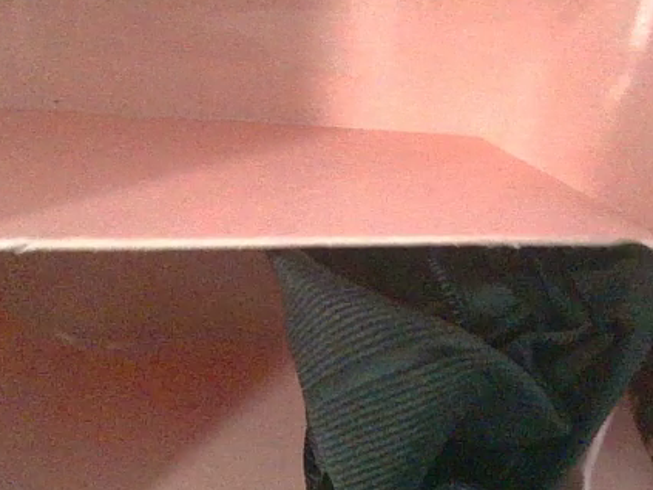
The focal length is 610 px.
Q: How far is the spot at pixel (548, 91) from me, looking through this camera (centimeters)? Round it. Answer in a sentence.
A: It's about 12 centimeters away.
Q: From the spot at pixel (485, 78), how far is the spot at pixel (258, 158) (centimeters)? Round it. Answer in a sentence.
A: It's about 6 centimeters.
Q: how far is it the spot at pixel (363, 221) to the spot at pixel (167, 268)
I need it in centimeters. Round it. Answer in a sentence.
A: I get 7 centimeters.
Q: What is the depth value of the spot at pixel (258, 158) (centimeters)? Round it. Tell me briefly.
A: Roughly 11 centimeters from the viewpoint.
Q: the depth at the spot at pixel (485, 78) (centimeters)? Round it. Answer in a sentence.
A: It's 14 centimeters away.
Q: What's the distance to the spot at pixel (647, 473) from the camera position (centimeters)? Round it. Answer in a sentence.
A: That's 12 centimeters.
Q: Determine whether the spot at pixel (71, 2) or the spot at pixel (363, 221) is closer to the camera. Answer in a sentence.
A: The spot at pixel (363, 221) is closest.
